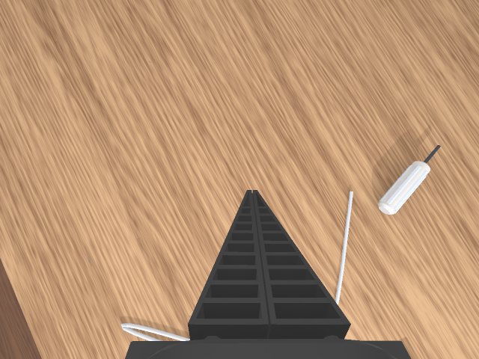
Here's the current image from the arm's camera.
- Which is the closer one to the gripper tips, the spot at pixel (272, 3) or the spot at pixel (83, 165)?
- The answer is the spot at pixel (83, 165).
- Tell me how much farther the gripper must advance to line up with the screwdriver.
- Something like 9.1cm.
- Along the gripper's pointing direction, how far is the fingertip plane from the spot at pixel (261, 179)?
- 10.7cm more.
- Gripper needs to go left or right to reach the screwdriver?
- Pretty sure it's right.
